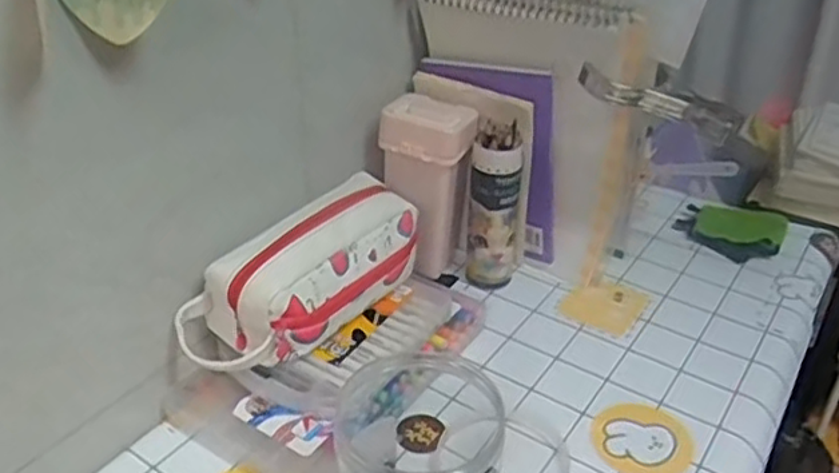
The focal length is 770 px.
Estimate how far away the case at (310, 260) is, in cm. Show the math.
Edges: (184, 355), (417, 209)
Physical size ≈ 22.7 cm
Size in pixels = √((417 - 184)² + (355 - 209)²) = 275 px
Distance = focal length · physical size / size in pixels = 770 · 22.7 / 275 = 63.6 cm
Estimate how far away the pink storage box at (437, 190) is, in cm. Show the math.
Edges: (446, 102), (418, 273)
Physical size ≈ 17.3 cm
Size in pixels = √((446 - 418)² + (273 - 102)²) = 173 px
Distance = focal length · physical size / size in pixels = 770 · 17.3 / 173 = 77.0 cm
